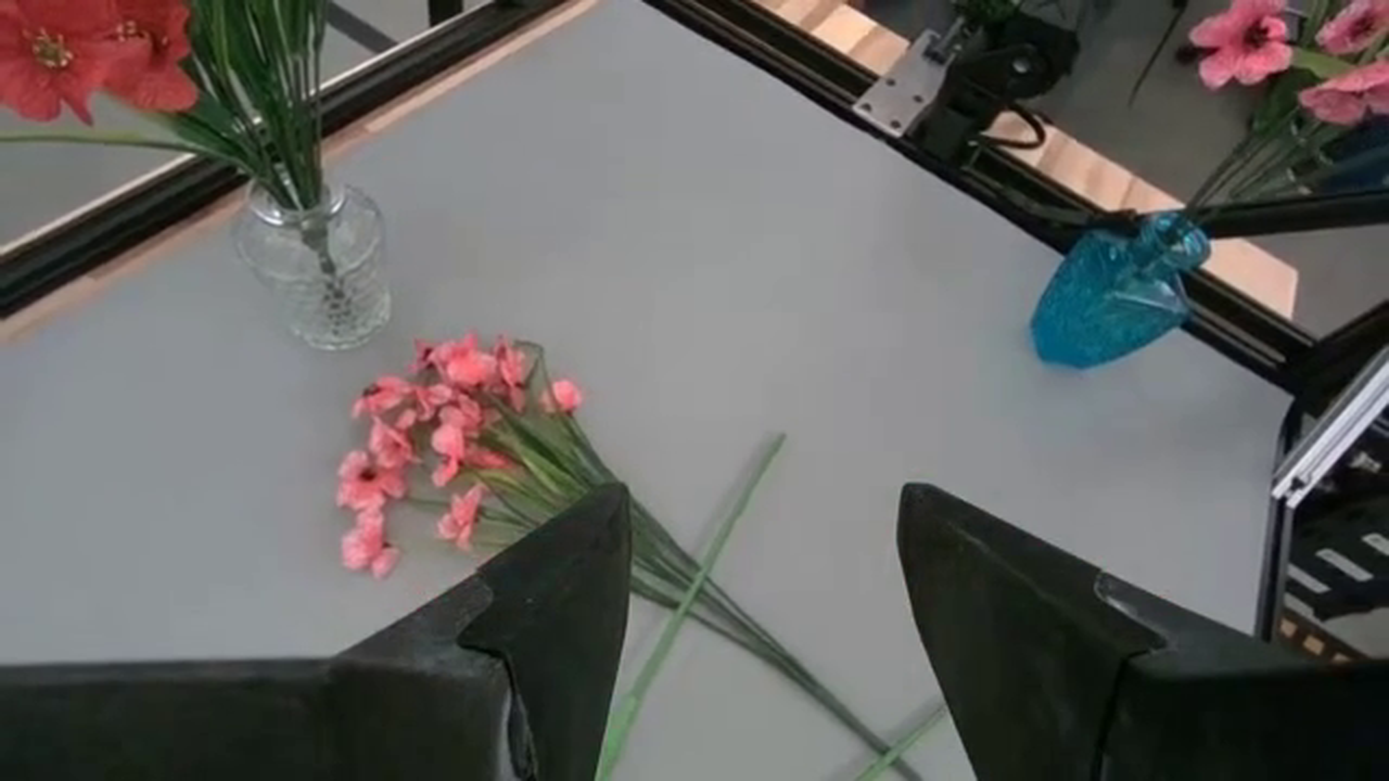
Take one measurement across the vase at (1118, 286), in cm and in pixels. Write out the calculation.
Real size ≈ 8.8 cm
Edges: (1103, 231), (1136, 348)
Apparent size = √((1136 − 1103)² + (348 − 231)²) = 122 px
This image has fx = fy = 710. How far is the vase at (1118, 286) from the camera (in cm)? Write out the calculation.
Depth = focal length × real size ÷ apparent size = 710 × 8.8 ÷ 122 = 51.2 cm
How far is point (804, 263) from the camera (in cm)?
53.9
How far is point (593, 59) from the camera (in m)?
0.609
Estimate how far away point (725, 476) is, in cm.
43.5
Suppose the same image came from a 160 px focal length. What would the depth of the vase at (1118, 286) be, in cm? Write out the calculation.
Depth = focal length × real size ÷ apparent size = 160 × 8.8 ÷ 122 = 11.5 cm
